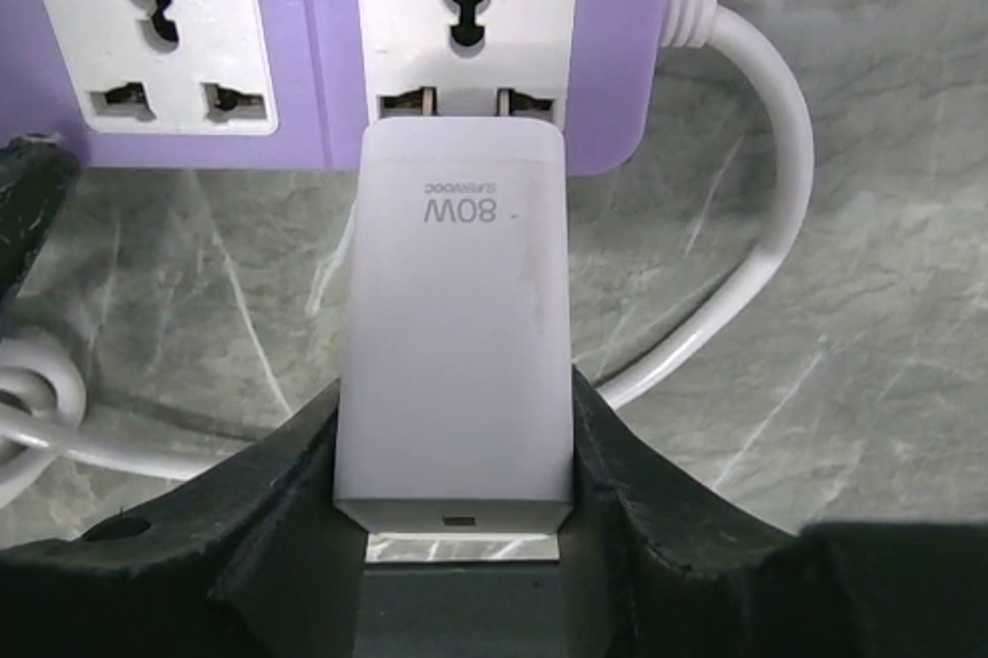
The actual length of the adapter near x=457, y=433 is close to six centimetres.
The adapter near x=457, y=433 has a width of three centimetres.
